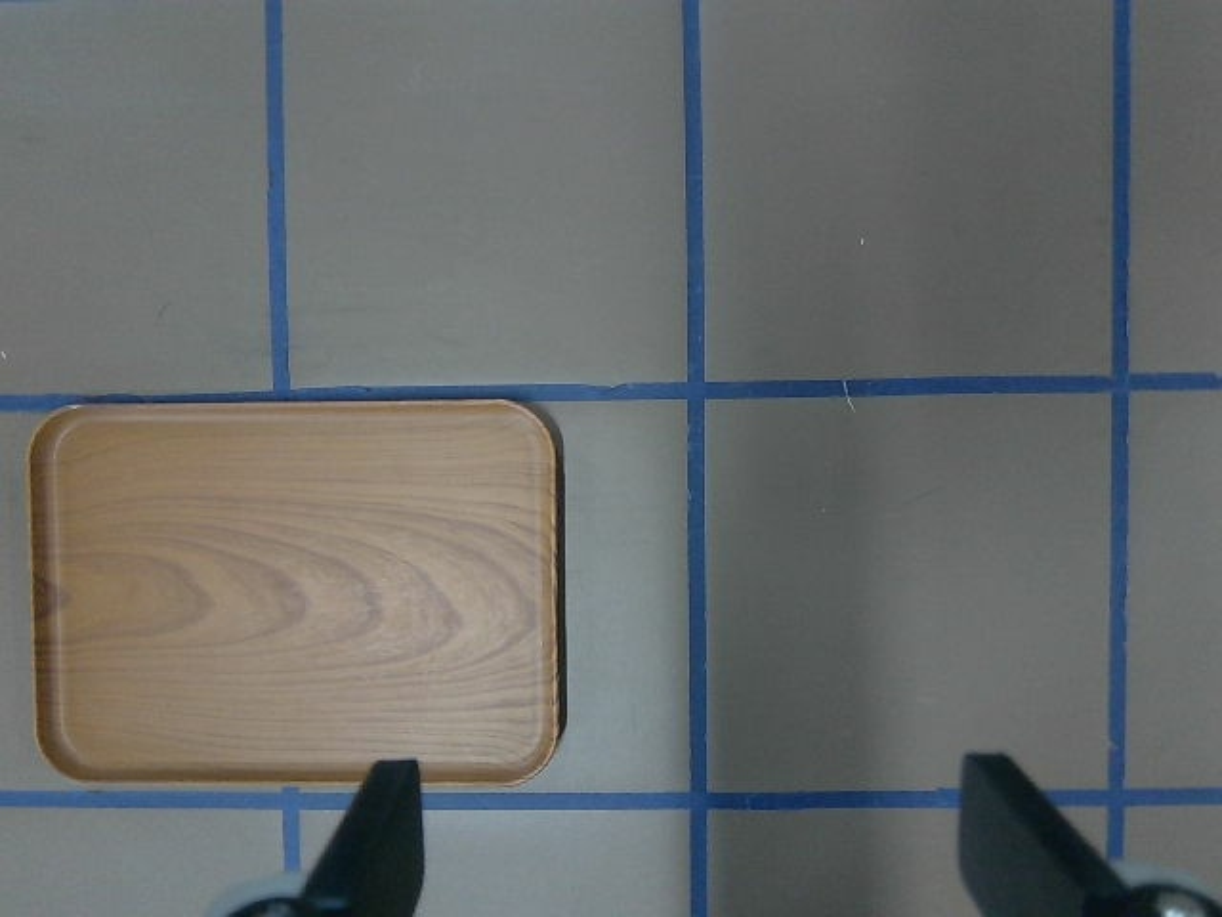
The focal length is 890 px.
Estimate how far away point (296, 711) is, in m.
0.524
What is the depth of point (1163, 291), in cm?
50.4
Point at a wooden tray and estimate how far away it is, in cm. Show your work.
Pixel: (287, 591)
Endpoints: (34, 596), (555, 591)
Apparent span = sqrt((555 - 34)^2 + (596 - 591)^2) = 521 px
Actual span ≈ 31.0 cm
Depth = focal length * actual span / apparent span = 890 * 31.0 / 521 = 53.0 cm
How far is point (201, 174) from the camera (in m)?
0.519
